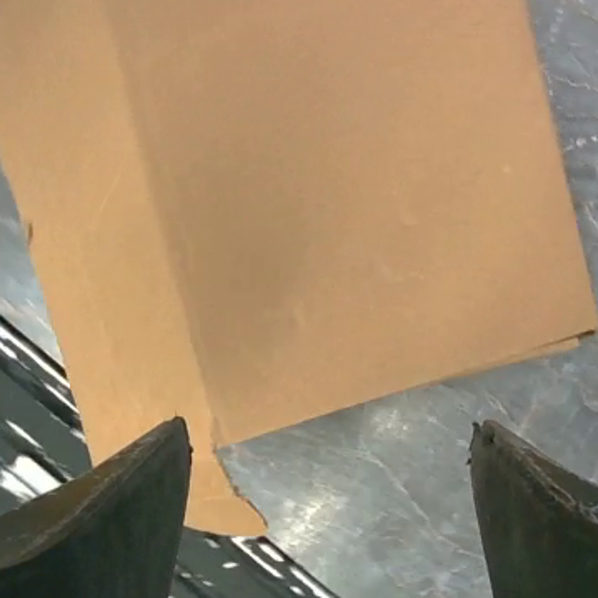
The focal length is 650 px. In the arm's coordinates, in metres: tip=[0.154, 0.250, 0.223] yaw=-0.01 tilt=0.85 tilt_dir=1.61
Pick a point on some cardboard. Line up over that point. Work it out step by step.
Cardboard: at (287, 170)
Spot straight below the gripper: (343, 398)
Error right in the picture ≈ -0.019 m
Error up in the picture ≈ 0.082 m
Picture right, in the arm's axes = (cos(yaw), sin(yaw)) = (cos(-0.01), sin(-0.01)) = (1.000, -0.010)
Picture up, in the arm's axes = (-sin(yaw), cos(yaw)) = (0.010, 1.000)
Move = error right * picture right + error up * picture up = -0.019 * (1.000, -0.010) + 0.082 * (0.010, 1.000) = (-0.018, 0.082) m
Target = tip + move = (0.154, 0.250) + (-0.018, 0.082) = (0.136, 0.332) m
Length of the move = sqrt((-0.018)^2 + 0.082^2) = 0.084 m
Lined up before moving (within 0.02 m)? 0.084 >= 0.02, so no
